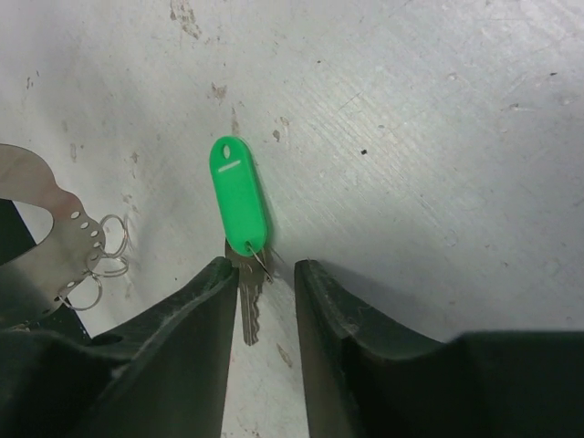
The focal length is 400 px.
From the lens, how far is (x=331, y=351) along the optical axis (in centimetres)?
6.3

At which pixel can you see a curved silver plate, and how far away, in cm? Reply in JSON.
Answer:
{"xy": [27, 265], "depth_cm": 17.0}

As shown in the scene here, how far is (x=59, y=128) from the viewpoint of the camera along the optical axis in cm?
23.5

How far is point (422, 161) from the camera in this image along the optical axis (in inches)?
4.70

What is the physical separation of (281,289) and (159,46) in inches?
4.65

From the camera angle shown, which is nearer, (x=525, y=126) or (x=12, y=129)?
(x=525, y=126)

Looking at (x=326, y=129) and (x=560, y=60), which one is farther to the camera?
(x=326, y=129)

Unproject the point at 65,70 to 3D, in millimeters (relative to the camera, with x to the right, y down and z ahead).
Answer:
(-130, -85, 218)

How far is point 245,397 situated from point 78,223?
11.4cm

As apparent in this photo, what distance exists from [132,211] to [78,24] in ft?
0.34

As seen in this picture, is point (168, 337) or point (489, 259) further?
point (489, 259)

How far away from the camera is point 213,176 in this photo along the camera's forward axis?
0.16 m

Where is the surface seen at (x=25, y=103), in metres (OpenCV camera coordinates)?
(-0.179, -0.078, 0.255)

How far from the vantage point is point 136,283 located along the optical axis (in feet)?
0.74

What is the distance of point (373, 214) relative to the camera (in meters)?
0.13

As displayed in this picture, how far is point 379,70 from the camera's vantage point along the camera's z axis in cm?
12.0

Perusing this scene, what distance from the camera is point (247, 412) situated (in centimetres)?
19.3

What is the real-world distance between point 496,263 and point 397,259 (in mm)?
29
